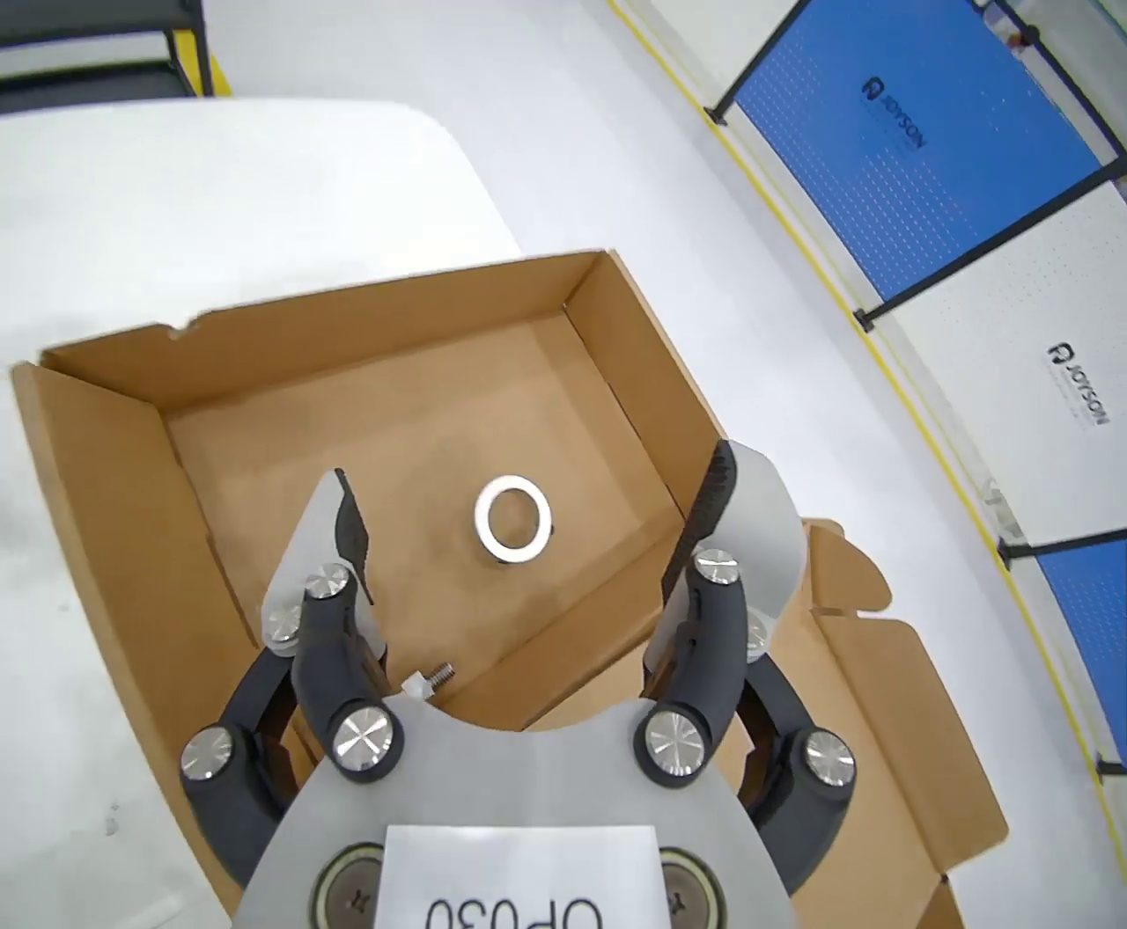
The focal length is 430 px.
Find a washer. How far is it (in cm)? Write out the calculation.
Pixel: (482, 517)
Edge pixels: (502, 476), (523, 562)
Span in pixels = sqrt((523 - 502)^2 + (562 - 476)^2) = 89 px
True span: about 5.4 cm
Distance = focal length * true span / span in pixels = 430 * 5.4 / 89 = 26.1 cm
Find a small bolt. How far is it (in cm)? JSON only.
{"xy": [430, 680], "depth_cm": 22.2}
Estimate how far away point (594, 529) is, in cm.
29.2
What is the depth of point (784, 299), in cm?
178.6
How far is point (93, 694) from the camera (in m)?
0.175
